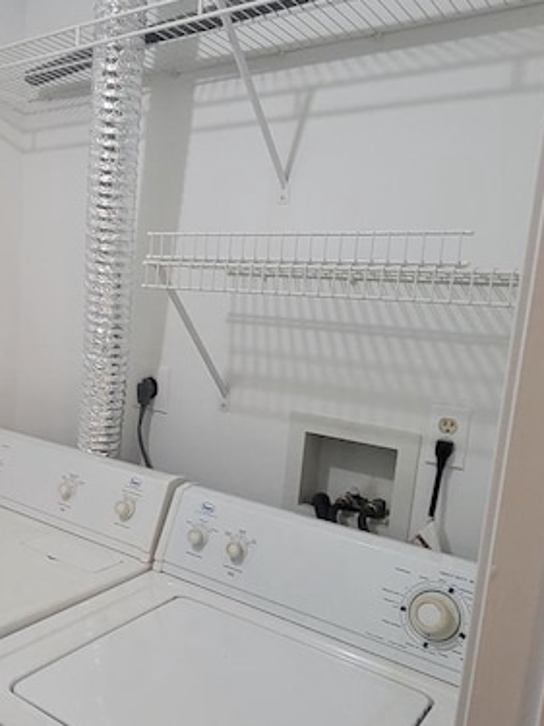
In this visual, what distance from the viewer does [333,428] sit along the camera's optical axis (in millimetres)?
1601

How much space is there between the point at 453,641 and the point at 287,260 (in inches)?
35.4

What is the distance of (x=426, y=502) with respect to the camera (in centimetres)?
148

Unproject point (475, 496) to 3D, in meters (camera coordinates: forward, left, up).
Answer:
(1.45, -0.40, -0.28)

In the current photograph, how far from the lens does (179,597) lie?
1302mm

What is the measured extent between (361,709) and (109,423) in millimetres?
913

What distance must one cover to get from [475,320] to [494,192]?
25 cm

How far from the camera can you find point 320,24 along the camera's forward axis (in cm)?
156

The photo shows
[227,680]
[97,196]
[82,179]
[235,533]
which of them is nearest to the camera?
[227,680]

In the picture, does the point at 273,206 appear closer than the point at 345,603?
No

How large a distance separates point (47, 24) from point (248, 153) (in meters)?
0.84

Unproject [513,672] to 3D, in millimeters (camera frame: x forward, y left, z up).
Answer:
(515, -169, -226)

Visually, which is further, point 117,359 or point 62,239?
point 62,239

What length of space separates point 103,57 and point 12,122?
0.58 m

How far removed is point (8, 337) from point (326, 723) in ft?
5.02

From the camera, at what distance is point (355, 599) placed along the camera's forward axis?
1.21 m

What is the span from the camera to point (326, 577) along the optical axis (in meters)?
1.25

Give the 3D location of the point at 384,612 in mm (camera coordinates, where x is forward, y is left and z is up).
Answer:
(1184, -182, -432)

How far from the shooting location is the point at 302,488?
164cm

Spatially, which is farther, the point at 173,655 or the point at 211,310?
the point at 211,310

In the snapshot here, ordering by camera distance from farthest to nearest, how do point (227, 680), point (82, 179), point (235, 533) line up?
point (82, 179)
point (235, 533)
point (227, 680)

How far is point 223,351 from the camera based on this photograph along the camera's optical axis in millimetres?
1739

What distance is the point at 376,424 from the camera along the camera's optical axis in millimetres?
1555
